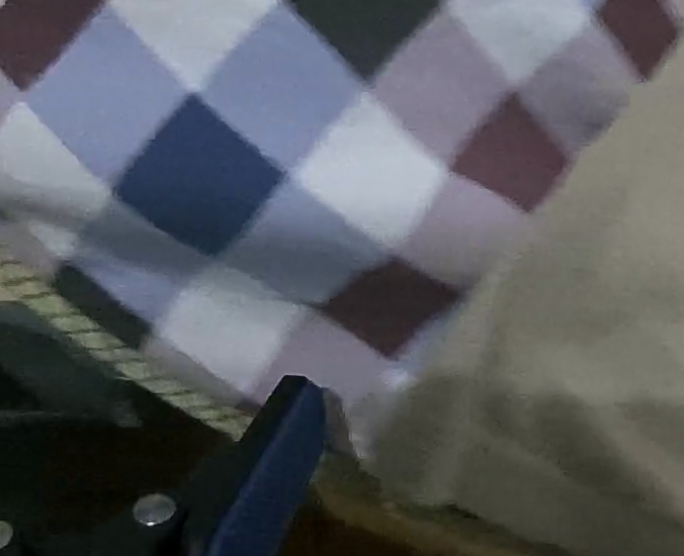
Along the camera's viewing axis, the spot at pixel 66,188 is 11.3 centimeters out.
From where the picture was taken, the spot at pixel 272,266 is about 13.0 centimeters away.
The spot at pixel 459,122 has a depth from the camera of 12.9 centimeters.
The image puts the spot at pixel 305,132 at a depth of 12.2 centimeters.
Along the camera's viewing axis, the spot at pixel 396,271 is 13.6 centimeters out.
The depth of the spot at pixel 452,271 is 13.9 centimeters.
